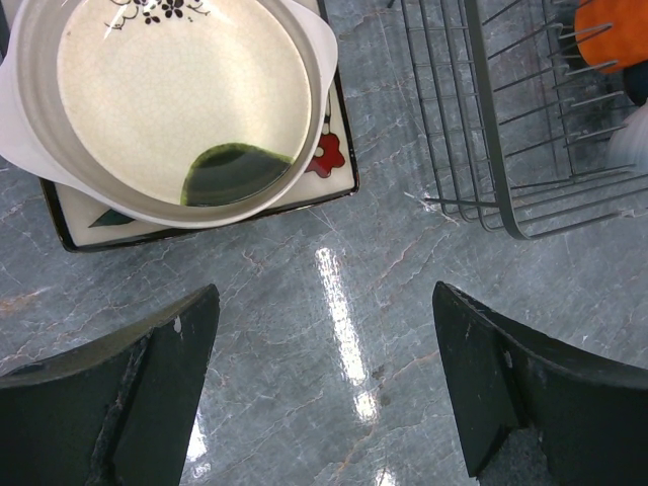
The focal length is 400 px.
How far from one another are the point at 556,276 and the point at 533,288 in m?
0.037

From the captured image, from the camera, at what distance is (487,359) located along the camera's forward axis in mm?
98

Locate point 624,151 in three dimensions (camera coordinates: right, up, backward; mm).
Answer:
(286, 90, -381)

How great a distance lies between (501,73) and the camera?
1.309 ft

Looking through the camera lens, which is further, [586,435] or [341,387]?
[341,387]

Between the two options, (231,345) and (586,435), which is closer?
(586,435)

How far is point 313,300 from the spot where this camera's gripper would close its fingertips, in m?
0.177

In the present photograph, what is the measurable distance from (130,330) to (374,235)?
262 mm

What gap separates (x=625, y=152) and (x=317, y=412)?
378mm

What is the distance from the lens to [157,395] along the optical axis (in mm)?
96

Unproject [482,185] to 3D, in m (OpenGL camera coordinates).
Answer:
(0.150, 0.058, -0.389)

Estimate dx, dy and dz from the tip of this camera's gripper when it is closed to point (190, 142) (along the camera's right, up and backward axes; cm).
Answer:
(-8.9, 8.5, -10.9)

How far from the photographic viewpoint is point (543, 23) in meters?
0.421

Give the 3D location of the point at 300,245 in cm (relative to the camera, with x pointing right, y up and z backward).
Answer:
(-2.4, -0.1, -32.0)

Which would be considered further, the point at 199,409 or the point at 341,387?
the point at 341,387

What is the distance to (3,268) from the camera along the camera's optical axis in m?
0.246

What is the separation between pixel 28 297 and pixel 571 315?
50.1 cm

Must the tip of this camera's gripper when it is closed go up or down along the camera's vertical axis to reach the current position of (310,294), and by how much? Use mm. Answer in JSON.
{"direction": "down", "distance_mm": 22}

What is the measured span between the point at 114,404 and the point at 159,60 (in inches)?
9.47

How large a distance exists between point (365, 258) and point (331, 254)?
31mm

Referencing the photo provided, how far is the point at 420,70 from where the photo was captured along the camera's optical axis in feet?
1.190

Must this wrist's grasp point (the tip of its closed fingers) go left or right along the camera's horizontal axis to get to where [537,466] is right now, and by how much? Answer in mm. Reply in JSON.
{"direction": "right", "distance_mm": 42}

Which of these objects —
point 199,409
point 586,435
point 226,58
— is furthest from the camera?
point 199,409

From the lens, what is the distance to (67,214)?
24.4cm

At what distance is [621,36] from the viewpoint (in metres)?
0.374

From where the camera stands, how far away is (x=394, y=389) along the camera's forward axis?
353 millimetres

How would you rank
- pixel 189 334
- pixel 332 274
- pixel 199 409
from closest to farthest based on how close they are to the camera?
pixel 189 334 → pixel 199 409 → pixel 332 274
